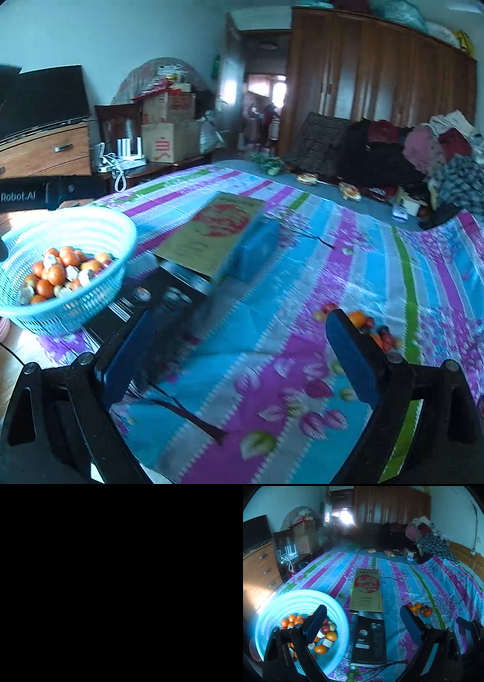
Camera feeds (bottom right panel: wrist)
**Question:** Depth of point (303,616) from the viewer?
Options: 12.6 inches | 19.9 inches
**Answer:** 12.6 inches

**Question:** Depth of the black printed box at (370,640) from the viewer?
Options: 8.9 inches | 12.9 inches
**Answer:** 8.9 inches

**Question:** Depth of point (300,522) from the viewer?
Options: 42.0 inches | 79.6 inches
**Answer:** 42.0 inches

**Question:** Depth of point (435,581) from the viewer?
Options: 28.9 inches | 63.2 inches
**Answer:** 28.9 inches

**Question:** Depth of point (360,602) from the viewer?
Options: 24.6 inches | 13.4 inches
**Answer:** 13.4 inches

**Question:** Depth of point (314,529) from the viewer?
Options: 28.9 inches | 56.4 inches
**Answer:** 56.4 inches

